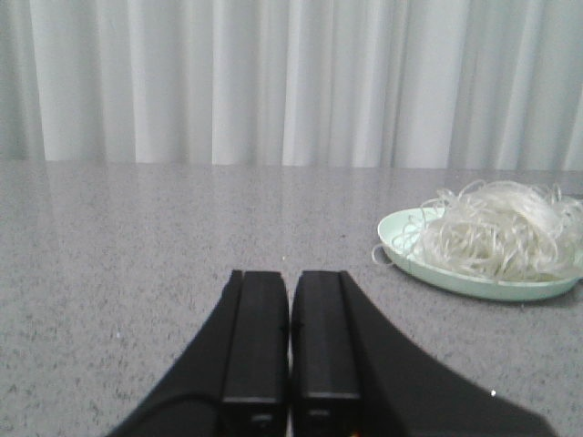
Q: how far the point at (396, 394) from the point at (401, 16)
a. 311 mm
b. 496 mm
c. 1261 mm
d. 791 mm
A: d
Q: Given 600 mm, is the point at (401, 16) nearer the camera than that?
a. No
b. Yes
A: a
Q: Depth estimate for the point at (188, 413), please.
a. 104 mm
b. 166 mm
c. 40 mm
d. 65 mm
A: d
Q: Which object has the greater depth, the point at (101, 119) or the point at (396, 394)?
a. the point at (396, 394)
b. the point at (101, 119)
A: b
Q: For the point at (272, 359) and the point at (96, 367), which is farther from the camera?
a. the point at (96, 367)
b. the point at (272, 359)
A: a
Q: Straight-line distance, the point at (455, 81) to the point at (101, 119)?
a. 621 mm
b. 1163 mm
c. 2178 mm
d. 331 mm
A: a
